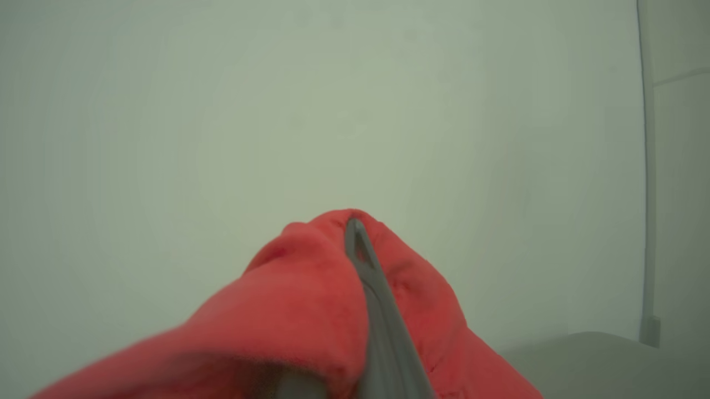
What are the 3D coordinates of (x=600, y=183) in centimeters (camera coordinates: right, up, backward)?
(68.5, 9.9, -74.2)

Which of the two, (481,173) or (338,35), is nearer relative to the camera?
(338,35)

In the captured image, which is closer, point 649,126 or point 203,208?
point 203,208

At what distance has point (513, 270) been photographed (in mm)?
696

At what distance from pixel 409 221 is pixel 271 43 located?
44.6 centimetres

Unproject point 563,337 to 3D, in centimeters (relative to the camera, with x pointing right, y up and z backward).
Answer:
(53.8, -31.1, -68.5)

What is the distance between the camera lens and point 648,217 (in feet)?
2.620

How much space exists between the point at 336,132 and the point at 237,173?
0.680 ft

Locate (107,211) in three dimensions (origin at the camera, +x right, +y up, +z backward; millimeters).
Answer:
(-423, 11, -439)

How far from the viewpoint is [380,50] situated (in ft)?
1.807

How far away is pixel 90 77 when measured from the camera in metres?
0.410

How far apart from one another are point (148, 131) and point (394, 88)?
18.41 inches

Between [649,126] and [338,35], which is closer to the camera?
[338,35]

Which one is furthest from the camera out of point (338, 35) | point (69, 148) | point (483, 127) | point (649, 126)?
point (649, 126)

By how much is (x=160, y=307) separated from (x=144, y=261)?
0.293 feet

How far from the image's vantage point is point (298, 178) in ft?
1.742

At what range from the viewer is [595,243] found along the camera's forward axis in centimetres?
76.2

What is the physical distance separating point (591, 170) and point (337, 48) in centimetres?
73.9

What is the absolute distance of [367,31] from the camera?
542mm

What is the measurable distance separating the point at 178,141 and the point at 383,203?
401 millimetres

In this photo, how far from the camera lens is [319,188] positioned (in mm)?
544

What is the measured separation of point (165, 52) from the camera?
17.49 inches

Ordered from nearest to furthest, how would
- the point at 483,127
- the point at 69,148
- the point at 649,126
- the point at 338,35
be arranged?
the point at 69,148 < the point at 338,35 < the point at 483,127 < the point at 649,126
